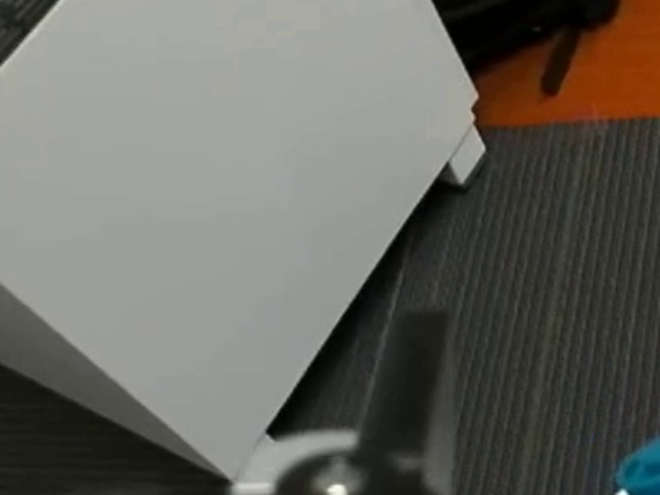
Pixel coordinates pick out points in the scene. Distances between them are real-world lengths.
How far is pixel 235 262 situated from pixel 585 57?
19.50 inches

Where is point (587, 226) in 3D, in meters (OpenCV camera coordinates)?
(0.252, -0.020, 1.215)

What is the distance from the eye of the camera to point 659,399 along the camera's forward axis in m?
1.08

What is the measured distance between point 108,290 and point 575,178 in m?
0.50

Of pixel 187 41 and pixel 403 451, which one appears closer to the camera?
pixel 403 451

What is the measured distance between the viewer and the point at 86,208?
946 millimetres

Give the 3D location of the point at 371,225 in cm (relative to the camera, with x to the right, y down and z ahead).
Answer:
(4.1, -2.1, 120.0)

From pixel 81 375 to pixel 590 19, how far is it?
65.4 centimetres

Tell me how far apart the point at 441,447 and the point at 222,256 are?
3.048 feet

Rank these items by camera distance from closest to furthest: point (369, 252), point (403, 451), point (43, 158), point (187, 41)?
point (403, 451) < point (43, 158) < point (187, 41) < point (369, 252)

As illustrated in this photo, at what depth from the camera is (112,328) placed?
999mm

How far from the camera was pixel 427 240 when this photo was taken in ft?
4.20

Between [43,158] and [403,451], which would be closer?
[403,451]

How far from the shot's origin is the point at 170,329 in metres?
1.04

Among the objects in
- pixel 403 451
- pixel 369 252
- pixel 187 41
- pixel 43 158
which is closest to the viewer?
pixel 403 451

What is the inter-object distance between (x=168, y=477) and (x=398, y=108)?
15.75 inches

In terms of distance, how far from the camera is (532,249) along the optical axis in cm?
122.5

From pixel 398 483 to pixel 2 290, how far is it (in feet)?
2.75

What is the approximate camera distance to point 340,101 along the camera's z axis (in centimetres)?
111.6

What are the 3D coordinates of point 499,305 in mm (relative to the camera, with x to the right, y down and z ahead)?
(164, 56, 1203)

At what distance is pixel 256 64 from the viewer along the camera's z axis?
102.9 cm

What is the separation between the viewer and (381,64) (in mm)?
1144
